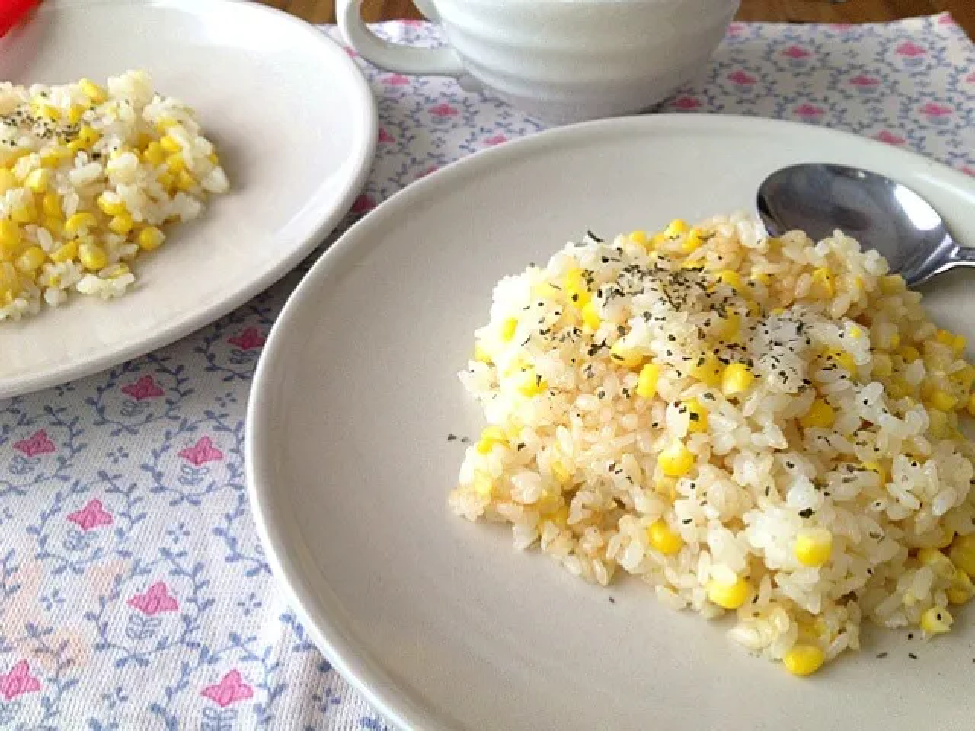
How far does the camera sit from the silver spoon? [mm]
About 440 mm.
